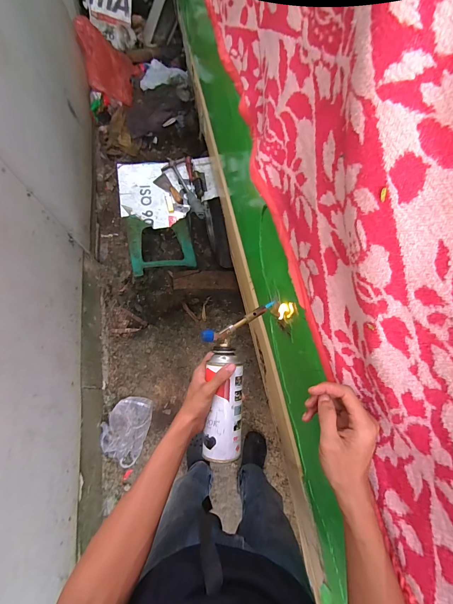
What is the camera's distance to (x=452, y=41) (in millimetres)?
193

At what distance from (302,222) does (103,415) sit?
1198 millimetres

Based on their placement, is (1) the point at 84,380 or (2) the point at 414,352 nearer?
(2) the point at 414,352

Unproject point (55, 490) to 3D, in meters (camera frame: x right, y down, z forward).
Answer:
(-0.500, 0.553, 0.831)

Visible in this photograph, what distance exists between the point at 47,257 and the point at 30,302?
18.0 centimetres

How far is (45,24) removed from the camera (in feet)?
3.542

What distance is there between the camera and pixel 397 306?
275 millimetres

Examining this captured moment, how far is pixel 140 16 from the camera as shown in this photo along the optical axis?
1572 millimetres

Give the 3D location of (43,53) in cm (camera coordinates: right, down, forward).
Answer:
(-66.6, -90.5, 103.4)

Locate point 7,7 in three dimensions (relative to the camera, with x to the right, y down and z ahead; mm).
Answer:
(-659, -887, 855)

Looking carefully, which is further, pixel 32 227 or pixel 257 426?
pixel 257 426

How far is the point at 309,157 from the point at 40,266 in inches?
34.09

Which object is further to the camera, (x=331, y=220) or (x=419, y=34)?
(x=331, y=220)

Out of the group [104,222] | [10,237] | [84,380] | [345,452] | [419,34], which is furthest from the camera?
[104,222]

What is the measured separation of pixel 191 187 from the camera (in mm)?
1053

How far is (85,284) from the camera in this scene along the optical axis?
4.007ft

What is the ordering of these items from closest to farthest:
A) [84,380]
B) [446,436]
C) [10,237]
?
[446,436]
[10,237]
[84,380]

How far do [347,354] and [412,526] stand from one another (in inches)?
7.60

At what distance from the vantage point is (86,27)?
1299mm

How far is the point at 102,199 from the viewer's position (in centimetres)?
148.5

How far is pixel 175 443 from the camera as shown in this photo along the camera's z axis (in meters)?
0.438

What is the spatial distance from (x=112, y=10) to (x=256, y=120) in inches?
69.70

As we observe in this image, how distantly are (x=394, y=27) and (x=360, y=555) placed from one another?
1.614 ft
